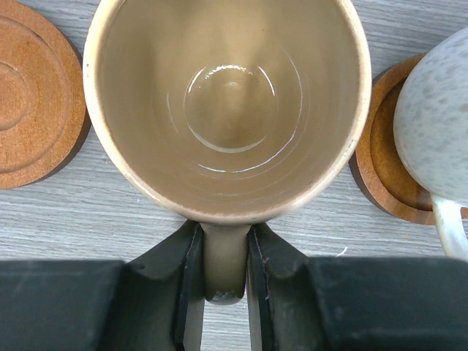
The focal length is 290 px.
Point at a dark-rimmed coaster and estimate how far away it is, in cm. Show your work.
Pixel: (44, 121)
Opposite edges: (45, 19), (45, 177)
Size in pixels = 177 − 19 = 158 px
Real size ≈ 8.9 cm
Distance from the camera = focal length × real size / size in pixels = 290 × 8.9 / 158 = 16.3 cm
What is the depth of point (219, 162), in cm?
14.4
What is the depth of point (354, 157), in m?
0.179
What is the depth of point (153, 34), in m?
0.107
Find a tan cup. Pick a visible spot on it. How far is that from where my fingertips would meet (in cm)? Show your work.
Where the fingertips would meet: pixel (225, 213), depth ≈ 14.9 cm
Tan cup: pixel (228, 105), depth ≈ 15.3 cm
Forward = object depth − fingertip depth = 15.3 − 14.9 = 0.4 cm
Right of the fingertips ≈ 0.1 cm
Down from the fingertips ≈ -5.7 cm
Distance = √(forward² + right² + down²) = √(0.4² + 0.1² + (-5.7)²) = 5.7 cm
